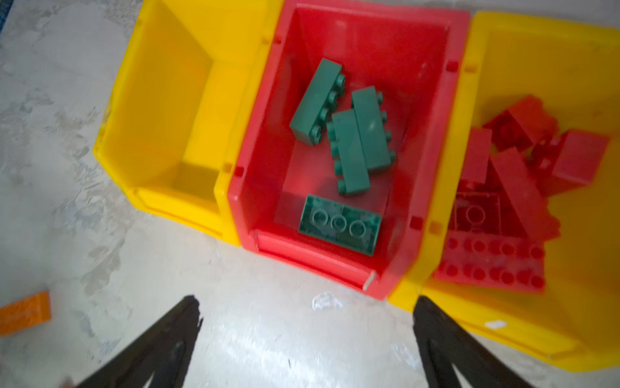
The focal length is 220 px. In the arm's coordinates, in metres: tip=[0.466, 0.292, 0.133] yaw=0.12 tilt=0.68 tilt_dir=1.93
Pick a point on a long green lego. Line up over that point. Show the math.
Long green lego: at (345, 225)
Going straight down, the gripper lands at: (322, 280)
Offset right in the picture ~ 0.020 m
Offset up in the picture ~ 0.039 m
Picture right, in the arm's axes = (cos(yaw), sin(yaw)) = (cos(0.12), sin(0.12)) = (0.993, 0.120)
Picture up, in the arm's axes = (-sin(yaw), cos(yaw)) = (-0.120, 0.993)
Move = offset right * picture right + offset up * picture up = 0.020 * (0.993, 0.120) + 0.039 * (-0.120, 0.993) = (0.015, 0.041) m
New position = tip + move = (0.466, 0.292) + (0.015, 0.041) = (0.481, 0.333) m
Distance to move = sqrt(0.015**2 + 0.041**2) = 0.044 m
Lined up already (within 0.02 m)? 0.044 >= 0.02, so no
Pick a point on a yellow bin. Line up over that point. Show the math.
Yellow bin: at (190, 73)
Going straight down, the gripper lands at: (322, 280)
Offset right in the picture ~ -0.133 m
Offset up in the picture ~ 0.185 m
Picture right, in the arm's axes = (cos(yaw), sin(yaw)) = (cos(0.12), sin(0.12)) = (0.993, 0.120)
Picture up, in the arm's axes = (-sin(yaw), cos(yaw)) = (-0.120, 0.993)
Move = offset right * picture right + offset up * picture up = -0.133 * (0.993, 0.120) + 0.185 * (-0.120, 0.993) = (-0.154, 0.168) m
New position = tip + move = (0.466, 0.292) + (-0.154, 0.168) = (0.312, 0.460) m
Distance to move = sqrt((-0.154)**2 + 0.168**2) = 0.228 m
Lined up already (within 0.02 m)? 0.228 >= 0.02, so no
